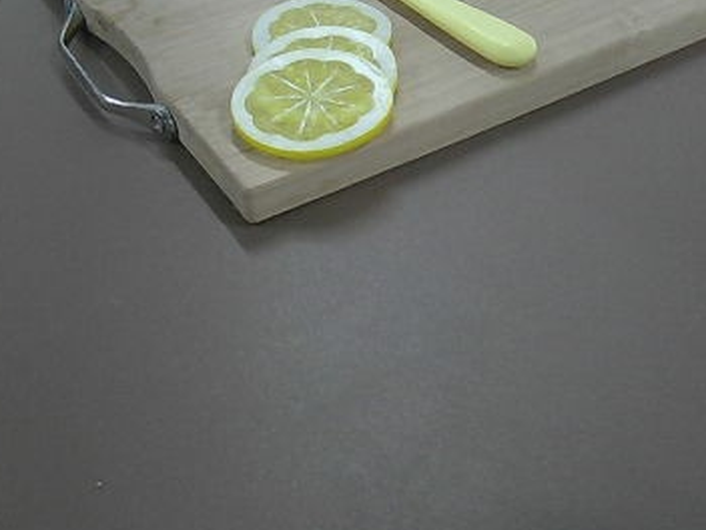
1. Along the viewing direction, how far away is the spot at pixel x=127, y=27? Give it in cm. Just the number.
40.1
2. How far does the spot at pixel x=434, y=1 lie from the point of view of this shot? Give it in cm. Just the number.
39.0
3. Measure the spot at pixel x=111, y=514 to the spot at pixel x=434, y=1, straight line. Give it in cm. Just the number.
24.5
